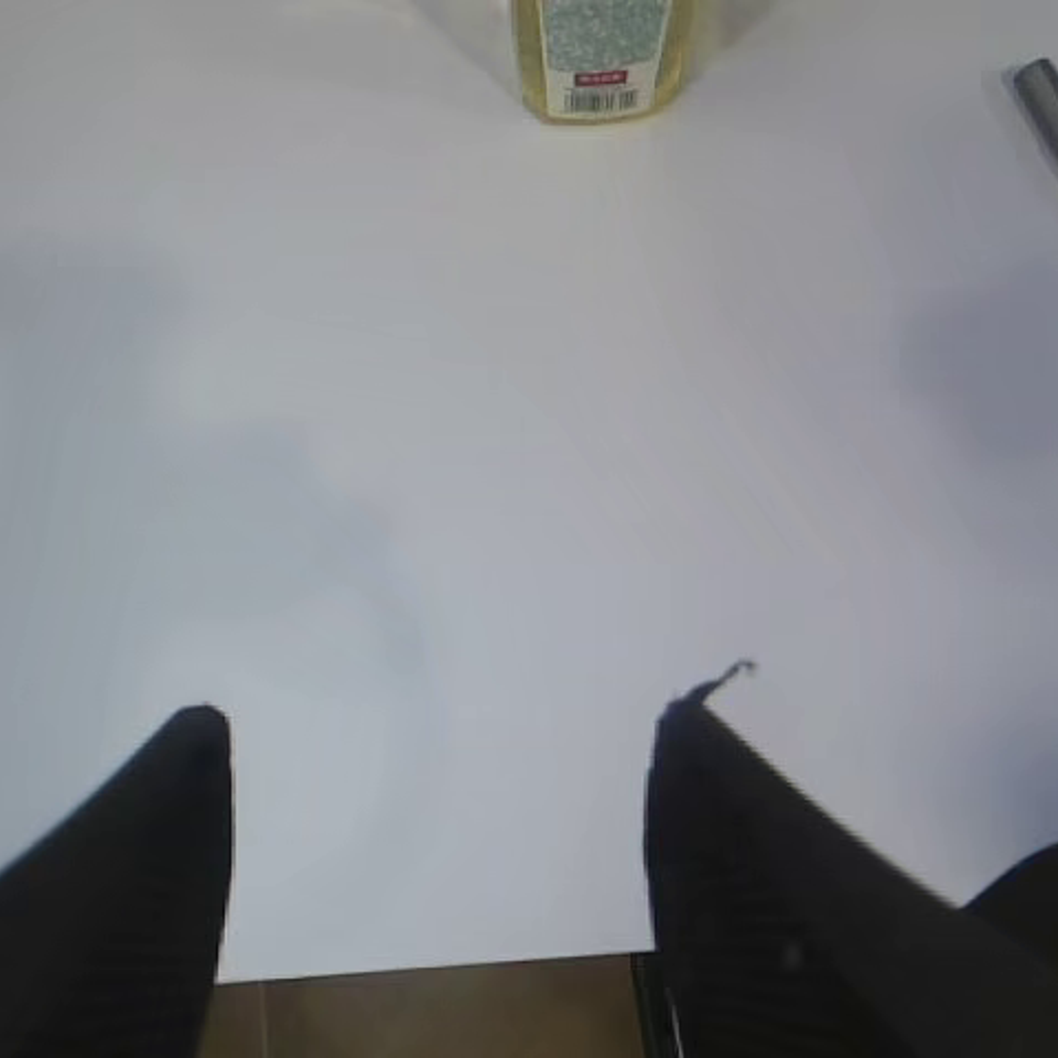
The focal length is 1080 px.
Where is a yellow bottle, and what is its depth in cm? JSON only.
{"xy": [600, 60], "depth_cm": 36.6}
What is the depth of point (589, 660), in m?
0.383
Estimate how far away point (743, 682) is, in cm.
37.5
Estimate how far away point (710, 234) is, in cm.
40.0
